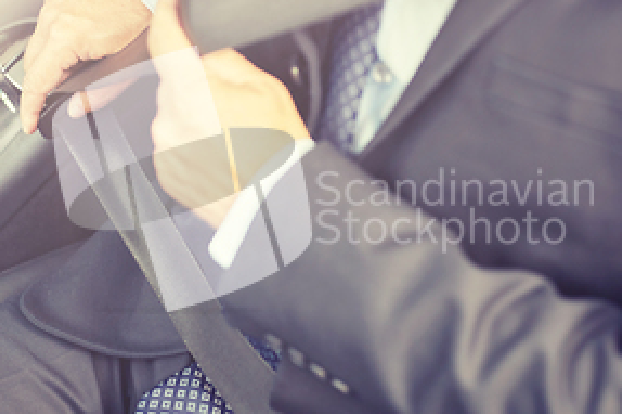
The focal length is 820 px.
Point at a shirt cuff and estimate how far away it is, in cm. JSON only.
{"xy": [250, 211], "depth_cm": 47.1}
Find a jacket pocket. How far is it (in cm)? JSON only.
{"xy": [592, 113], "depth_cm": 40.3}
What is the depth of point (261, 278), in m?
0.46
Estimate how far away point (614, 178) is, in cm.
40.5
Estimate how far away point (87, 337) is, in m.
0.60
